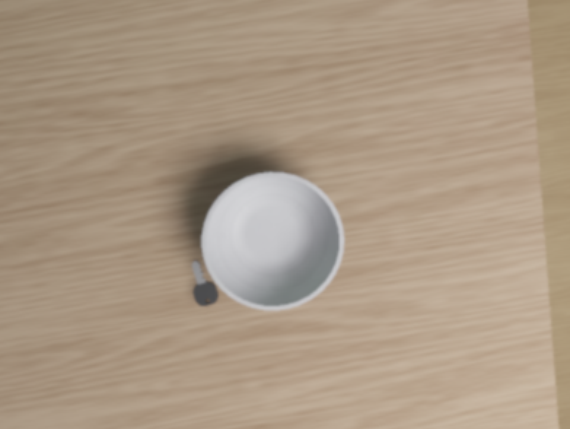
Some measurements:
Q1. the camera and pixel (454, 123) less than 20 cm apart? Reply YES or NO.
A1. NO

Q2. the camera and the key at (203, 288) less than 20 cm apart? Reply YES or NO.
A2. NO

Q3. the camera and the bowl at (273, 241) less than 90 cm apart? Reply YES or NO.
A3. YES

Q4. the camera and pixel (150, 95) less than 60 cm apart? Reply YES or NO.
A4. YES

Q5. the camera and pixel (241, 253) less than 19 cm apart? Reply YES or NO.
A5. NO

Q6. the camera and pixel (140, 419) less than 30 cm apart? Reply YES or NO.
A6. NO

